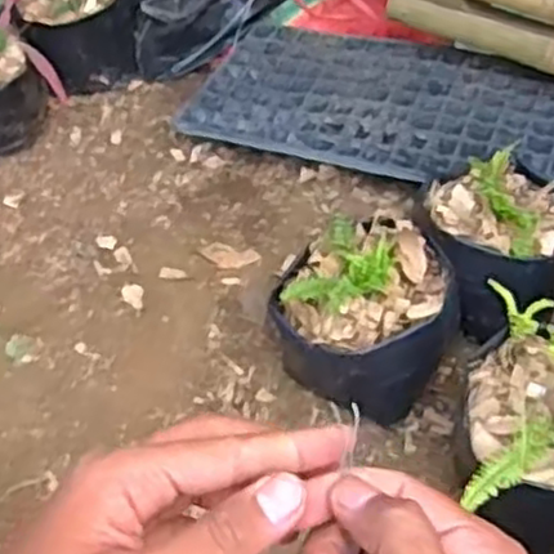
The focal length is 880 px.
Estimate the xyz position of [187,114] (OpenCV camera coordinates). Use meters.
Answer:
(-0.116, -0.212, 1.123)

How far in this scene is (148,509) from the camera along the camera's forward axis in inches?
12.11

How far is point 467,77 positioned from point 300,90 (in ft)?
0.712

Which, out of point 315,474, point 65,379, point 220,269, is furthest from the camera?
point 220,269

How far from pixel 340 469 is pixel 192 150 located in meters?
0.848

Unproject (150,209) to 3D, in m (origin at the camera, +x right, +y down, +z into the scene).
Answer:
(-0.156, -0.083, 1.069)

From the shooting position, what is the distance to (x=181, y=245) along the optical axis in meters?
1.023

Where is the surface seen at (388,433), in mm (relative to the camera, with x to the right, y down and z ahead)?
(103, 145, 849)

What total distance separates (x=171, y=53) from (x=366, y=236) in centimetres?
56.2

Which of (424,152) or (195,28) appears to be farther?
(195,28)

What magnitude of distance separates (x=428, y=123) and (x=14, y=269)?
0.534 meters

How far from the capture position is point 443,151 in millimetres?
1059

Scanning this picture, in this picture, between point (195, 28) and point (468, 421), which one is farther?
point (195, 28)

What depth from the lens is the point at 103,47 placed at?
4.004ft

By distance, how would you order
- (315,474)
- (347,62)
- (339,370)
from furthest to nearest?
(347,62) → (339,370) → (315,474)

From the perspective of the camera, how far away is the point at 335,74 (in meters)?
1.185

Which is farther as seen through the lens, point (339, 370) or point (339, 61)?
point (339, 61)

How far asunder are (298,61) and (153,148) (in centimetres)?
24.1

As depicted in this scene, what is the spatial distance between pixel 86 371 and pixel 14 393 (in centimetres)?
7.5

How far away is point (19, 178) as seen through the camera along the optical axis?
1.124m

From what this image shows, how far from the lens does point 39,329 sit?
94.2 cm

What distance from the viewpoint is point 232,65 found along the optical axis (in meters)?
1.211

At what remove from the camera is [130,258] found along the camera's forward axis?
39.53 inches
